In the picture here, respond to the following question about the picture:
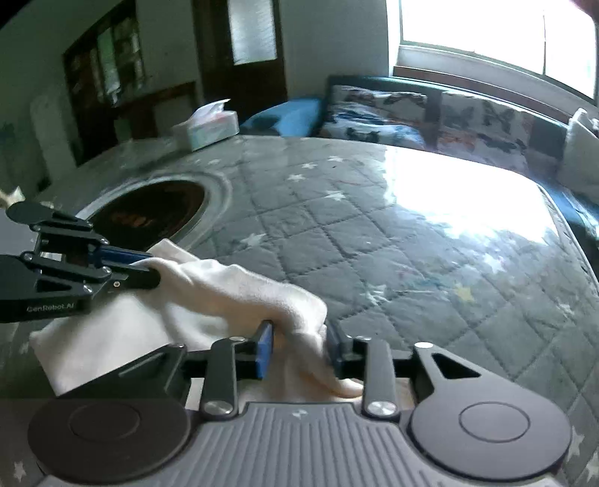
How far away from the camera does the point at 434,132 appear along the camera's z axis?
141.2 centimetres

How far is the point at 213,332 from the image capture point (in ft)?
0.53

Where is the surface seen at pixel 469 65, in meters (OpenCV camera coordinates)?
(1.410, -1.616, 1.563)

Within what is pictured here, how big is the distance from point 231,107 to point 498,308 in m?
2.65

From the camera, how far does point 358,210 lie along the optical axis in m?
0.30

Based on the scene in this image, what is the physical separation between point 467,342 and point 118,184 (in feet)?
1.94

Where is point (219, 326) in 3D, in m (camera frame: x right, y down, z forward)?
(-0.050, 0.041, 0.163)

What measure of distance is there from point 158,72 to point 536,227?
3.13m

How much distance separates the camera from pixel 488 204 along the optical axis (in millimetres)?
303

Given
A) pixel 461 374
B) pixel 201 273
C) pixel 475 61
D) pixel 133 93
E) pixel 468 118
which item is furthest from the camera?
pixel 133 93

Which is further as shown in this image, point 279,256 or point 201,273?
point 279,256

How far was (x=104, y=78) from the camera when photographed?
8.810 feet

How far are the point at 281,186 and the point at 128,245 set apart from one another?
8.29 inches

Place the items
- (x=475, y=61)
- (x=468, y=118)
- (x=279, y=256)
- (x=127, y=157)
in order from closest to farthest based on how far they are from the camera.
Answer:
1. (x=279, y=256)
2. (x=127, y=157)
3. (x=468, y=118)
4. (x=475, y=61)

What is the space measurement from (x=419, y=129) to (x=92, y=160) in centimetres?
166.2

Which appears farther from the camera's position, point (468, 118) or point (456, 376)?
point (468, 118)

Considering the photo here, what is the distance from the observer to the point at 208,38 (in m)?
1.81

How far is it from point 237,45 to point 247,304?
2.78 m

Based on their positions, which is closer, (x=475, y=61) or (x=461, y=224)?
(x=461, y=224)

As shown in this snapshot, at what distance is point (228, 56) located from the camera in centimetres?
202.1

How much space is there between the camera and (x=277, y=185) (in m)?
0.36

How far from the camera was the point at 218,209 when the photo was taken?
12.90 inches

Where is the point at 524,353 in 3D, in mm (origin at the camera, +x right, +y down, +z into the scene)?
(167, 69, 148)
